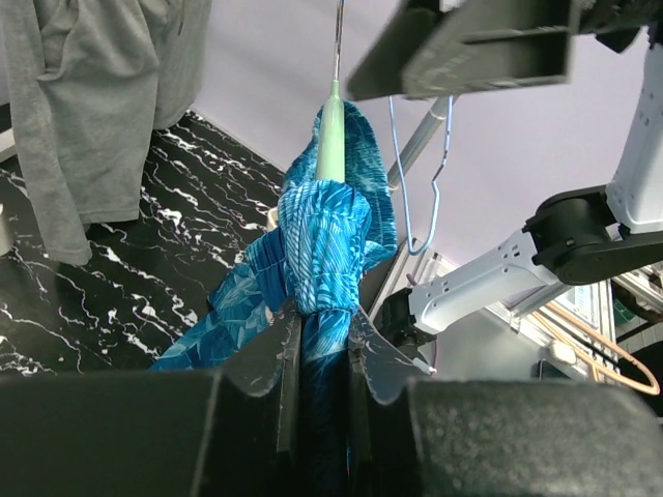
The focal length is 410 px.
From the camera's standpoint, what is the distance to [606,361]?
0.944 metres

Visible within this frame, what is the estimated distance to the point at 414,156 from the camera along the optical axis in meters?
0.519

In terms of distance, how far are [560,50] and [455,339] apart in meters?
0.675

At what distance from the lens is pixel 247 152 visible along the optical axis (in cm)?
87.6

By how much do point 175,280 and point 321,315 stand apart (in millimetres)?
583

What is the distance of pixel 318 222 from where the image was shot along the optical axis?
0.119 m

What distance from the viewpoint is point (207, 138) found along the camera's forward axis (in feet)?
2.798

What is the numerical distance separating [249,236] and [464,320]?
1.544 feet

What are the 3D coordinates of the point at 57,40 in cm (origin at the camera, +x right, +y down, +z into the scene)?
(-26.2, -20.1, 38.0)

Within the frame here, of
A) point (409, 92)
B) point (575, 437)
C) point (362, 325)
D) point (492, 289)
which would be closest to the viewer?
point (575, 437)

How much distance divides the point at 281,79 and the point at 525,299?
699 mm

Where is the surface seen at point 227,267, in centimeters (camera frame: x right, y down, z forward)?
(-18.0, 2.6, 68.8)

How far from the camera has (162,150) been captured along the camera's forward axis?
782 mm

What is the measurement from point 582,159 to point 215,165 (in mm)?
674

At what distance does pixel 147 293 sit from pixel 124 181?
0.593ft

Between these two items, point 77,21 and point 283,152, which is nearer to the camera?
point 77,21

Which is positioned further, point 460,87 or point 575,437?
point 460,87

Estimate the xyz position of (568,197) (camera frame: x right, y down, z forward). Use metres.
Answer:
(0.267, -0.063, 0.454)

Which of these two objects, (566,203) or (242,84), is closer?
(566,203)

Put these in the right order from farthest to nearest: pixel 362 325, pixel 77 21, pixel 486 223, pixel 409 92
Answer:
pixel 486 223
pixel 77 21
pixel 409 92
pixel 362 325

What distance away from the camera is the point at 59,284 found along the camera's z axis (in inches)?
22.18

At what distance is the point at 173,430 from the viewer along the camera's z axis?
3.6cm

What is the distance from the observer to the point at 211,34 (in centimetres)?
80.9
